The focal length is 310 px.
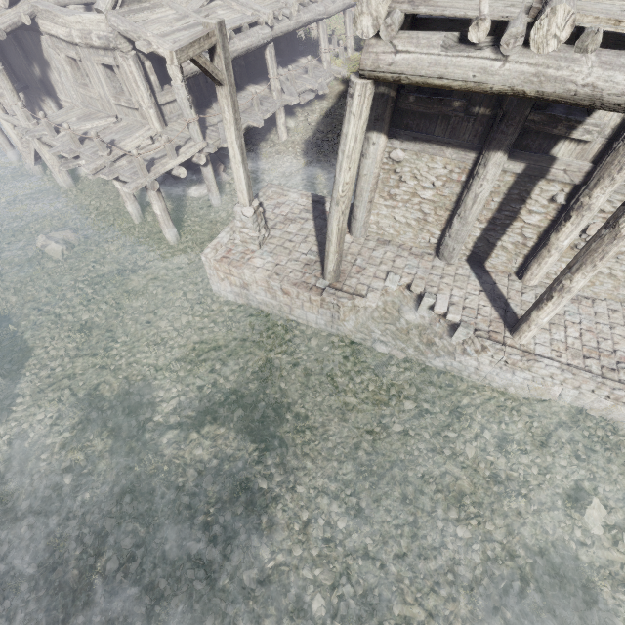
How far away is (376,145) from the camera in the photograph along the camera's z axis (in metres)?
7.20

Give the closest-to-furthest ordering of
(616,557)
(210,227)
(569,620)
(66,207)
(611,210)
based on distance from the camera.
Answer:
(569,620) → (616,557) → (611,210) → (210,227) → (66,207)

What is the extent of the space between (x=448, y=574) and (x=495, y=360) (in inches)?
168

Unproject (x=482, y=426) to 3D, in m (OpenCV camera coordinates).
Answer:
(3.93, 2.63, 7.21)

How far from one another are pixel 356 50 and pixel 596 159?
52.5 feet

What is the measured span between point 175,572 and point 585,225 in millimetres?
10778

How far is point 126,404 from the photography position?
7879 mm

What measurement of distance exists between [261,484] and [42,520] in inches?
175

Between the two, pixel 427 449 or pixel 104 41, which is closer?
pixel 427 449

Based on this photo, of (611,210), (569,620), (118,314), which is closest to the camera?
(569,620)

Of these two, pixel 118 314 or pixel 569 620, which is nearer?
pixel 569 620

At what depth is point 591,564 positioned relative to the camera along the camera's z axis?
5.70 metres

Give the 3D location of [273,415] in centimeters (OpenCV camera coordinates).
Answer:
(-93, 250, 757)

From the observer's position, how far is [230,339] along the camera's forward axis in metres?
8.95

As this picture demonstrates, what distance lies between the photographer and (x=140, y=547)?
5996 mm

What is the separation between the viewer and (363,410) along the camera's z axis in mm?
7566

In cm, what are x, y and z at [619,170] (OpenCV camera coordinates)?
(566, -262, 575)

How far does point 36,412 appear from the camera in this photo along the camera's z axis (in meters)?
7.83

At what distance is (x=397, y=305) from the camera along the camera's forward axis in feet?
29.1

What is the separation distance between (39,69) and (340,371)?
1763cm

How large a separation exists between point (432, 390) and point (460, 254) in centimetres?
386

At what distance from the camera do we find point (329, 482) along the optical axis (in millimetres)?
6656
